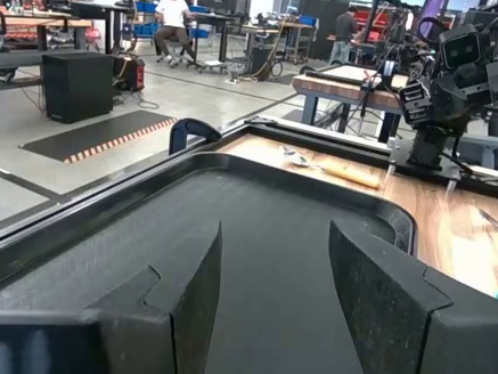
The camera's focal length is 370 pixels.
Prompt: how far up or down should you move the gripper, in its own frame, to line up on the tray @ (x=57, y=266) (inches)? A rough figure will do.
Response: Down by 6 in

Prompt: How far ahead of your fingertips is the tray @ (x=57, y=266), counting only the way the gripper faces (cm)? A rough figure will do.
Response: Approximately 20 cm

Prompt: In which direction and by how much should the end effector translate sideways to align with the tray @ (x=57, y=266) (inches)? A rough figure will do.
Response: Left by 8 in

